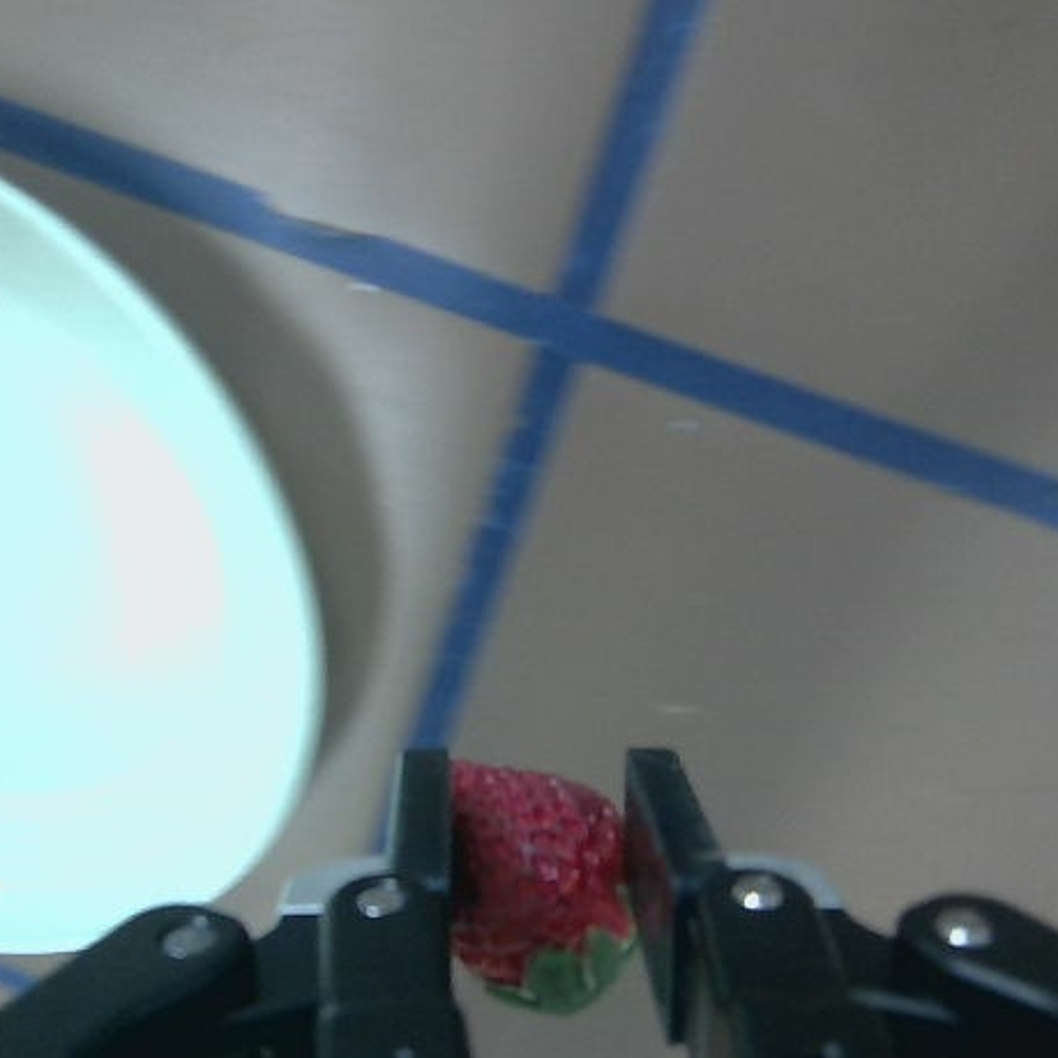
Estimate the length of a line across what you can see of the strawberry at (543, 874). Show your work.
True size ~ 3.3 cm
Edge pixels: (543, 773), (543, 1010)
Size in the image = 1010 - 773 = 237 px
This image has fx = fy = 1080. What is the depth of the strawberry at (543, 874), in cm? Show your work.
Depth = focal length * true size / size in the image = 1080 * 3.3 / 237 = 15.0 cm
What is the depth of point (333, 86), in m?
0.197
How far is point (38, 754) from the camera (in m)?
0.264
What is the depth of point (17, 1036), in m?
0.092
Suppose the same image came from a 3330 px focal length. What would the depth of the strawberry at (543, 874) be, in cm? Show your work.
Depth = focal length * true size / size in the image = 3330 * 3.3 / 237 = 46.4 cm
